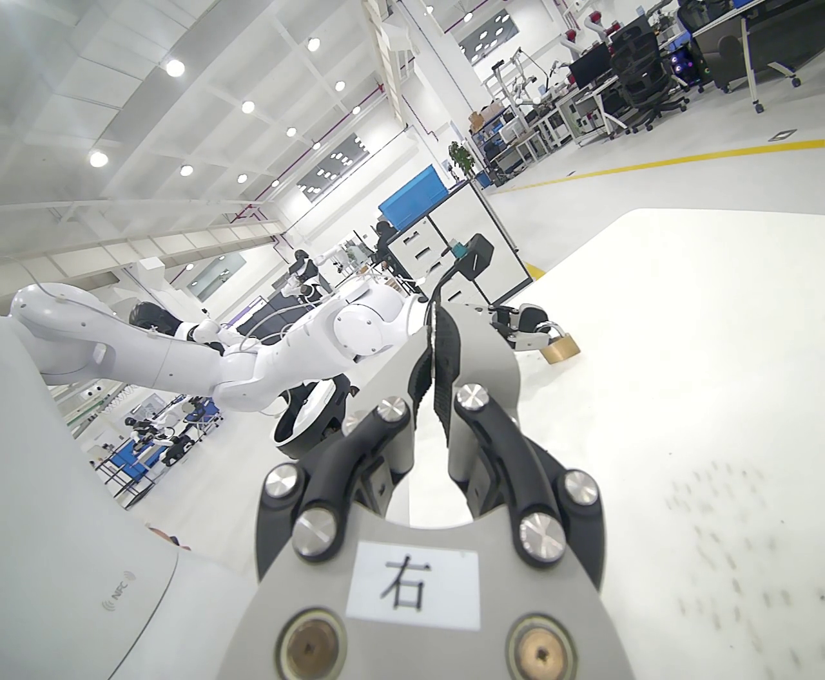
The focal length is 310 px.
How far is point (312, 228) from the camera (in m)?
5.87
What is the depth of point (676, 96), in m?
3.52
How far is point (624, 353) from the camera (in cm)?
35.1
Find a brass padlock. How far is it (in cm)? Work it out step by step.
Position in the image: (562, 348)
Opposite edges: (546, 360), (574, 341)
Span in the image = sqrt((574 - 546)^2 + (360 - 341)^2) = 34 px
Actual span: about 4.2 cm
Depth = focal length * actual span / span in the image = 310 * 4.2 / 34 = 38.3 cm
